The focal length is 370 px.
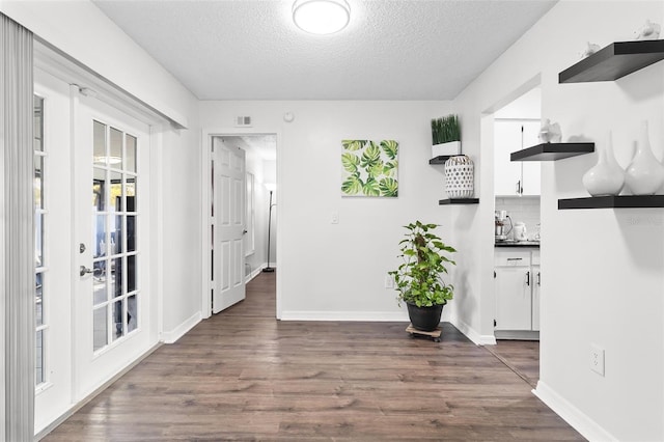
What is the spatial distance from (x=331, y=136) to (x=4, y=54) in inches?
108

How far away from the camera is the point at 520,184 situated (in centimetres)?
378

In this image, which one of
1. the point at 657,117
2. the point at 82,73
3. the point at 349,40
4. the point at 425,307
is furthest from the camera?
the point at 425,307

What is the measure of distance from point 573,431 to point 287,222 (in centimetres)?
284

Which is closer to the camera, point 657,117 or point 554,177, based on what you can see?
point 657,117

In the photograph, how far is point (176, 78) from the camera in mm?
3256

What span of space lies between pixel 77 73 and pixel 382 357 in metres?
2.77

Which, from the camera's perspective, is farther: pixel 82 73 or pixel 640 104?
pixel 82 73

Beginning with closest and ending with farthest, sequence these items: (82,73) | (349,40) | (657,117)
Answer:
(657,117)
(82,73)
(349,40)

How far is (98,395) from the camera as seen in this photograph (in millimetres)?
2262

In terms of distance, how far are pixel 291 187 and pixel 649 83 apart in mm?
2956

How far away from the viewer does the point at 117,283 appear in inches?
106

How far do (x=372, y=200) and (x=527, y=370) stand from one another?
2.04 m

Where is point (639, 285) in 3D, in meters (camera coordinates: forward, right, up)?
(1.56, 1.30, -0.28)

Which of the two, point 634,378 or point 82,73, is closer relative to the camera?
point 634,378

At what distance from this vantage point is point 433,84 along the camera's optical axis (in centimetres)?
340

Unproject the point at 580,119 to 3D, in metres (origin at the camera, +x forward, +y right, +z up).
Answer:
(1.94, 1.31, 0.53)

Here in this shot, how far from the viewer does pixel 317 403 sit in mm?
2191

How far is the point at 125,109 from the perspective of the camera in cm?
268

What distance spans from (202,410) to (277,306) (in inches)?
71.2

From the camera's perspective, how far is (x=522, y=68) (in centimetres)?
250

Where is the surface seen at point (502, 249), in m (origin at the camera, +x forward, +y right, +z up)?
(3.29, 1.53, -0.26)

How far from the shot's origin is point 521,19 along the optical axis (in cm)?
228
